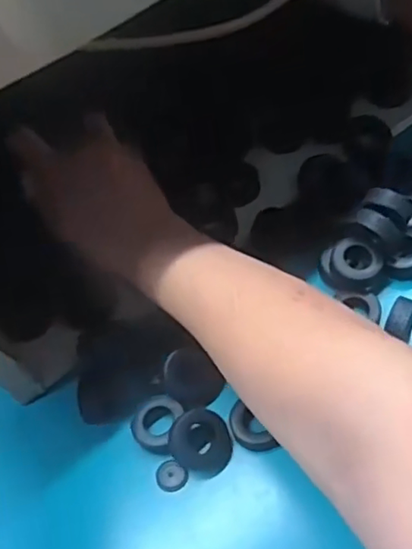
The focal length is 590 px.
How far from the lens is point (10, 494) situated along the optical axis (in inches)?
16.13

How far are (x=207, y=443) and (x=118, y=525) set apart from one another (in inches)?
3.93

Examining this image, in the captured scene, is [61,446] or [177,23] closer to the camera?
[61,446]

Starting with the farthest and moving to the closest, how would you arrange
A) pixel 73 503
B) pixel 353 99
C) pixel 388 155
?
pixel 353 99 > pixel 388 155 > pixel 73 503

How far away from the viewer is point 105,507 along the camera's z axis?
421 millimetres

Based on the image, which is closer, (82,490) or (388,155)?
(82,490)

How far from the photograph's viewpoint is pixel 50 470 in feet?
1.390

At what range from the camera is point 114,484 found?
427 millimetres

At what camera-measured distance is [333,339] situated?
0.266m

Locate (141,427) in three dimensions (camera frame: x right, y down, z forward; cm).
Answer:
(-4.3, 10.4, 39.6)

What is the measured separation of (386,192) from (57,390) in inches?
10.93

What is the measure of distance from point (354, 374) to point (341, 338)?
0.021 metres

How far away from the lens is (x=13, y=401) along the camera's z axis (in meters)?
0.428

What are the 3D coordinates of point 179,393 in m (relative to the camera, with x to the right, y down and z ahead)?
(-0.017, 0.081, 0.393)

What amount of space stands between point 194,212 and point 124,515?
237mm

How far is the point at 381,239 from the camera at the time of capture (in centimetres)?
41.4

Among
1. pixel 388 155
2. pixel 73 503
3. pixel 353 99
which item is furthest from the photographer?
pixel 353 99

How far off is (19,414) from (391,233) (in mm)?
293

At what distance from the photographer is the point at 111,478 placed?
42.9 cm

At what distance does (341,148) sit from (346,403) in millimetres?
311

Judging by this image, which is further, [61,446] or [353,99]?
[353,99]

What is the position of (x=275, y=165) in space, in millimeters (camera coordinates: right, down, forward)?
(60, -90, 516)

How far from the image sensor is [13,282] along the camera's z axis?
1.440 ft
